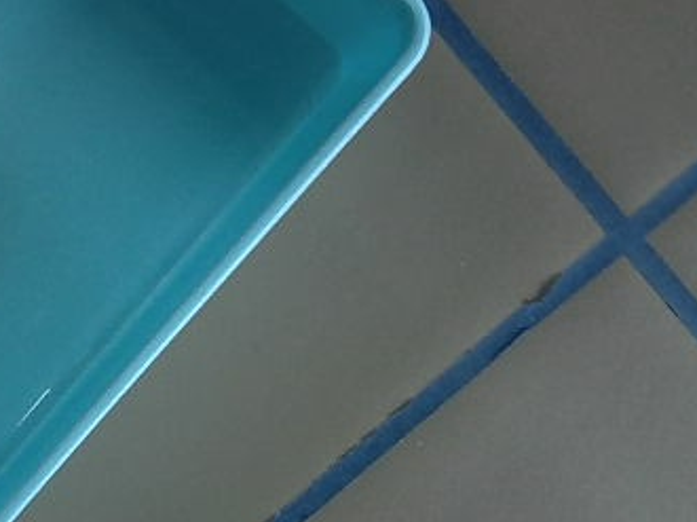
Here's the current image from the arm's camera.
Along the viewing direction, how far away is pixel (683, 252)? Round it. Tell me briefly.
40 centimeters, roughly.

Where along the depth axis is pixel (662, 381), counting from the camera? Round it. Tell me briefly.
Close to 40 centimeters.

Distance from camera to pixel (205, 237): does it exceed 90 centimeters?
No

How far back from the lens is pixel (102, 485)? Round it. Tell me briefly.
Approximately 38 centimeters.

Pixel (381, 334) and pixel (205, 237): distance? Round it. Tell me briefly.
Looks like 8 centimeters.

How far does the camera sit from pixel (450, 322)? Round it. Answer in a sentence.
It's about 39 centimeters away.

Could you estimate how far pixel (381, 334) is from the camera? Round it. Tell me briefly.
Looks like 39 centimeters.

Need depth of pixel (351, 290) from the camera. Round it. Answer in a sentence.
I'd say 39 centimeters.

